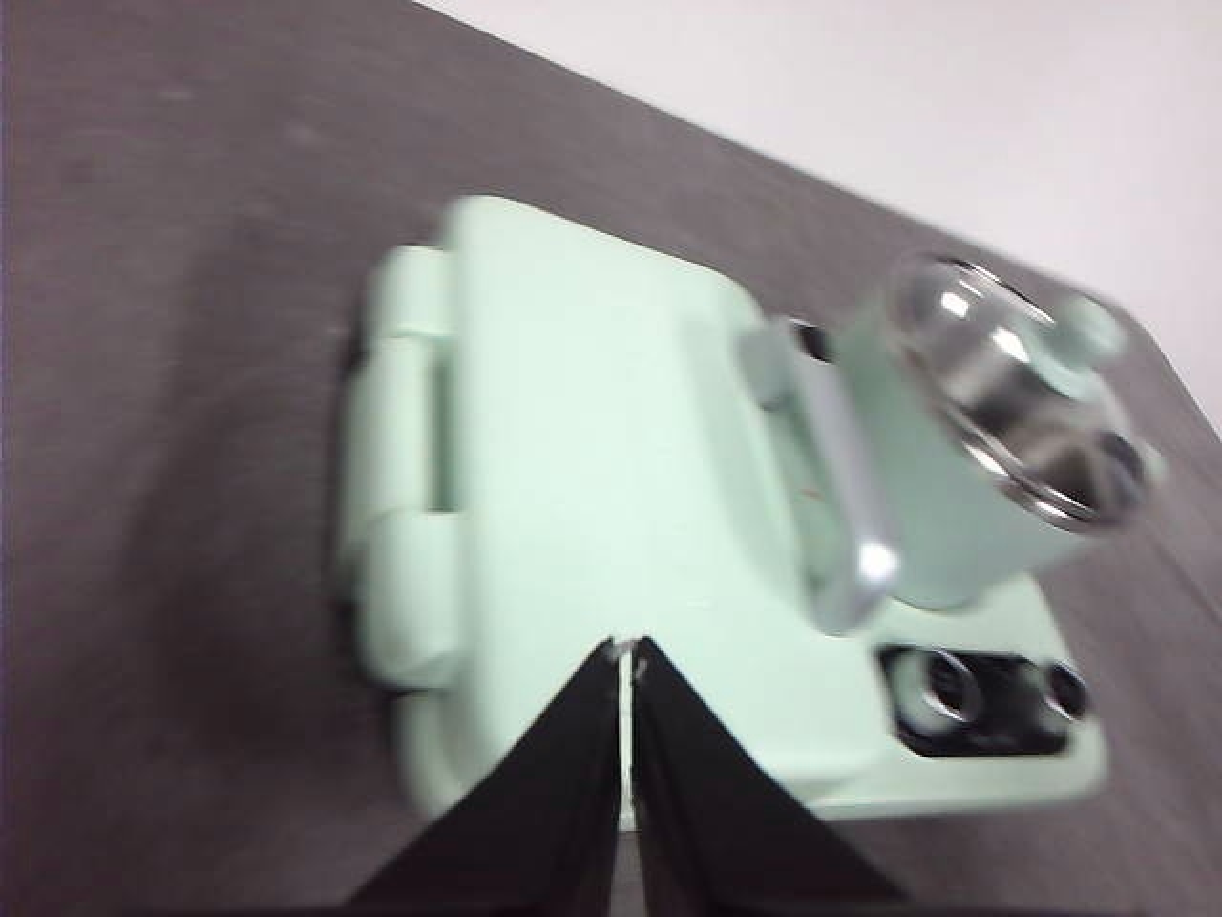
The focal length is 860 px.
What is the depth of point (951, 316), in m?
0.435
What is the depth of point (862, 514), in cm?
31.8
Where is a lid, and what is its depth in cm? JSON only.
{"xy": [1003, 367], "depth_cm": 40.0}
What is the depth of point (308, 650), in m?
0.317
